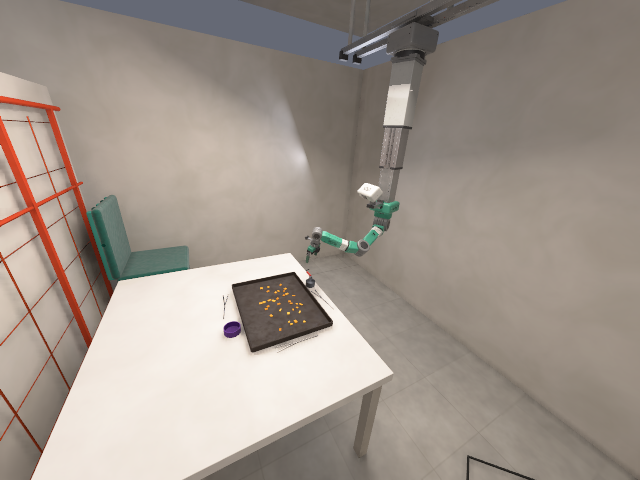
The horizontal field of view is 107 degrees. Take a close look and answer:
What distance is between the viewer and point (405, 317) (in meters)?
2.63

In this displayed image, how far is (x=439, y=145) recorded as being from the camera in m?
2.26

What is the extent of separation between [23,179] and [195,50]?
5.861ft

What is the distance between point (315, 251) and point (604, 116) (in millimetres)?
1861

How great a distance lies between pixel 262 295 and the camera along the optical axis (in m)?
1.64

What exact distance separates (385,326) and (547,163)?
1.87 m

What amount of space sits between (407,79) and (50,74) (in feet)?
9.01

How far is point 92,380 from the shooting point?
103.0 centimetres

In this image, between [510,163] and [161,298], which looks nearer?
[161,298]

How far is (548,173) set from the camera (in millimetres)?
1596

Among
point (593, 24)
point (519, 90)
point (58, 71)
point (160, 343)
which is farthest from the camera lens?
point (58, 71)

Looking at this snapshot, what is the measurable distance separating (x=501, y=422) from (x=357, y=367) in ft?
4.50

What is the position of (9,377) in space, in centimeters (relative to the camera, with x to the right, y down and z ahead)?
(-145.6, 64.5, 111.9)

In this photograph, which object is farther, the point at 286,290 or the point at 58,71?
the point at 58,71

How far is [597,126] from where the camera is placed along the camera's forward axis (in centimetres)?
138.0

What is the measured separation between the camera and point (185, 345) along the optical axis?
48.26 inches

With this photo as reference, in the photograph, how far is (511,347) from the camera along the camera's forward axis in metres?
1.94

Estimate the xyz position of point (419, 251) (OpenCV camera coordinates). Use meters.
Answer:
(1.096, 0.127, 2.630)

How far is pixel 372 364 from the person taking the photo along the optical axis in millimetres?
1186

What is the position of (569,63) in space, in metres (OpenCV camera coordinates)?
(1.510, -1.068, 1.445)

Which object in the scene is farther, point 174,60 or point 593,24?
point 174,60

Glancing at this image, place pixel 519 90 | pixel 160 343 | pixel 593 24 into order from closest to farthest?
pixel 160 343 < pixel 593 24 < pixel 519 90

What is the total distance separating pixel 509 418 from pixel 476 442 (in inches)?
14.56
